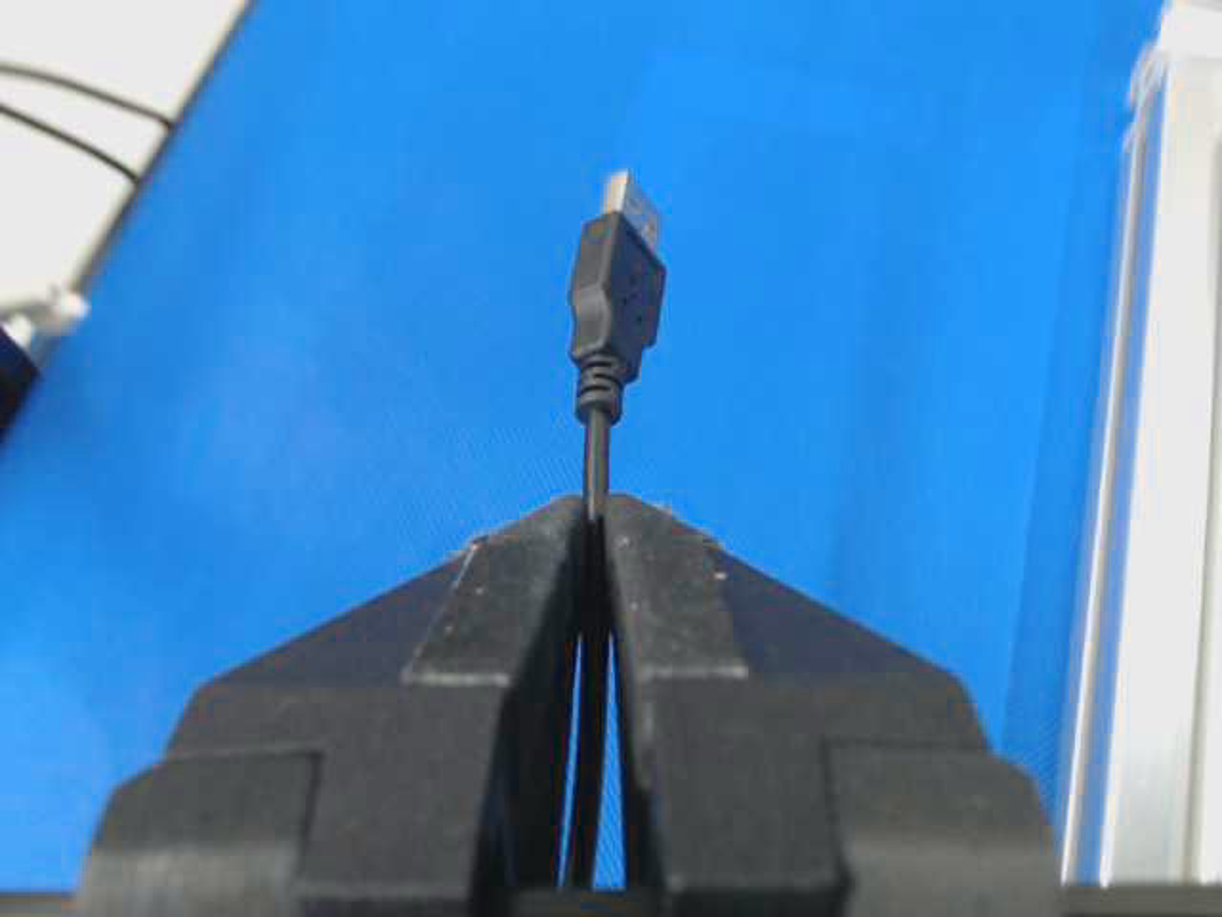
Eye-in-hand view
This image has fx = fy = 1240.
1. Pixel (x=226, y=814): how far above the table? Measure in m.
0.166
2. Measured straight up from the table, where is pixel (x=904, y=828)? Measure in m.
0.165
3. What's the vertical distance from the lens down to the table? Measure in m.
0.226
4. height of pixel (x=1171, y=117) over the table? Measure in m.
0.025
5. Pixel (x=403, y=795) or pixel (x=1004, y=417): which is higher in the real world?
pixel (x=403, y=795)
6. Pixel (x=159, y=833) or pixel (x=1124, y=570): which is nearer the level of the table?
pixel (x=1124, y=570)
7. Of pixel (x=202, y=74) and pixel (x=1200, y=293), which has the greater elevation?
pixel (x=1200, y=293)
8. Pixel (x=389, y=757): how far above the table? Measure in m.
0.163
